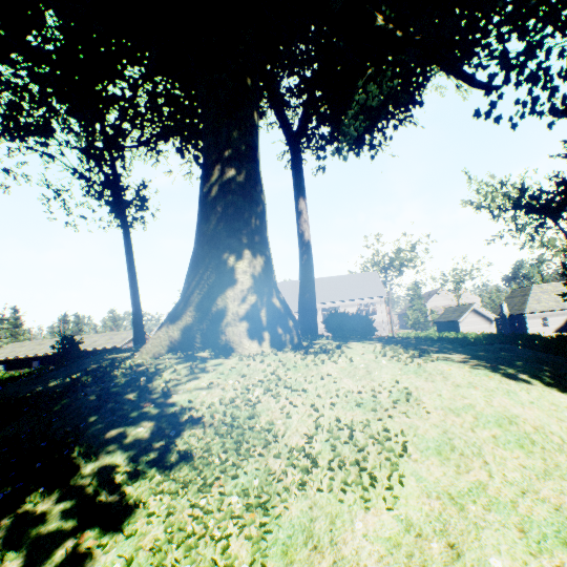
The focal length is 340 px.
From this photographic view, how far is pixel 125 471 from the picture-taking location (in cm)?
478

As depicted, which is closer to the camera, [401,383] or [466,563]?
[466,563]

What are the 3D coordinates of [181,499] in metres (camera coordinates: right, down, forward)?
(-1.23, 2.62, 4.08)

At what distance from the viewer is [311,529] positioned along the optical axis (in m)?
3.31

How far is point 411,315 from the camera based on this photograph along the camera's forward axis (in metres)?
71.6

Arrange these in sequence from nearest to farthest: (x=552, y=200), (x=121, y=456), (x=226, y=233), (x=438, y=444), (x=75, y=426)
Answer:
(x=438, y=444) → (x=121, y=456) → (x=75, y=426) → (x=226, y=233) → (x=552, y=200)

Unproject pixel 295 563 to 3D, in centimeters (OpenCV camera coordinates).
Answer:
(11, 255, 299)

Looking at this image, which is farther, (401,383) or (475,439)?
(401,383)

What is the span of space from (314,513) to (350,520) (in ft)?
1.24

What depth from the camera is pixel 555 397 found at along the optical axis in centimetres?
603

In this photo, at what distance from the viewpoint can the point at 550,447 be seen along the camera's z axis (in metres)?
4.41

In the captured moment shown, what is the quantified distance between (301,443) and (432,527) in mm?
1933

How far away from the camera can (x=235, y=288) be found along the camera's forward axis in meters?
8.89

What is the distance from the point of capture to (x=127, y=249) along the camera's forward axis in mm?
21995

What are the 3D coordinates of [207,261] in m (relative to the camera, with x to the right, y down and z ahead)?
(-2.05, -0.57, 9.26)

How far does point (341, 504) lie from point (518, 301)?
2486 inches

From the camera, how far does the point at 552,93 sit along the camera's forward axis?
461 inches

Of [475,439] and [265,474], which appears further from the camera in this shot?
[475,439]

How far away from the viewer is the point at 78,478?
193 inches

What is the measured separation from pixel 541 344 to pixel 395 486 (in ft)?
101

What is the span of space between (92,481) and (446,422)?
5210 millimetres

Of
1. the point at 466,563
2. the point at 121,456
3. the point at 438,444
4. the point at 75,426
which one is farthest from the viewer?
the point at 75,426

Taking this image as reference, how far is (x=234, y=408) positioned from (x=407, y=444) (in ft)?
9.34
